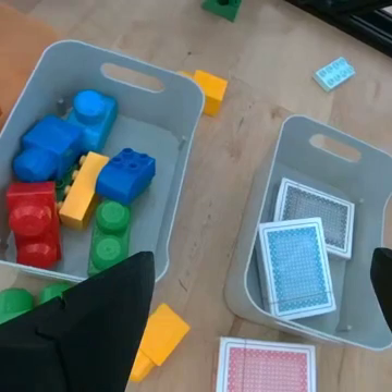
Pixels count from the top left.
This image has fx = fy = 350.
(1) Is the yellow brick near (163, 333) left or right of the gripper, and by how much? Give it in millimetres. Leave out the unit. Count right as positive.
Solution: -62
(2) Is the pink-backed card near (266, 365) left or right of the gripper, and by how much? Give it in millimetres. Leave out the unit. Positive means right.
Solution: +21
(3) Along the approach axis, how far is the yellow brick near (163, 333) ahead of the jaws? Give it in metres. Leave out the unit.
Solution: 0.13
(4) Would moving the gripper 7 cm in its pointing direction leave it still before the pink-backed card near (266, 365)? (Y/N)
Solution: Y
